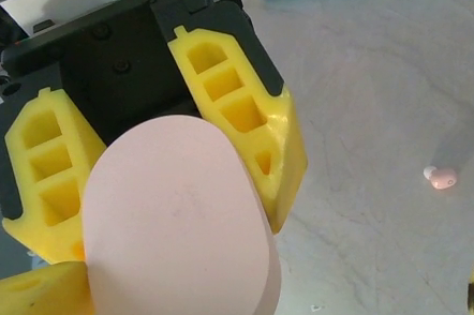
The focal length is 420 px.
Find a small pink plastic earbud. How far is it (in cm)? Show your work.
Location: (442, 179)
Endpoints: (425, 177), (456, 177)
Span in pixels = 456 - 425 = 31 px
Physical span ≈ 2.5 cm
Distance from the camera = focal length × physical span / span in pixels = 420 × 2.5 / 31 = 33.9 cm
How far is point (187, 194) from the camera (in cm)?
9.5
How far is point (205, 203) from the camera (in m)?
0.094
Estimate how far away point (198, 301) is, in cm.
8.6
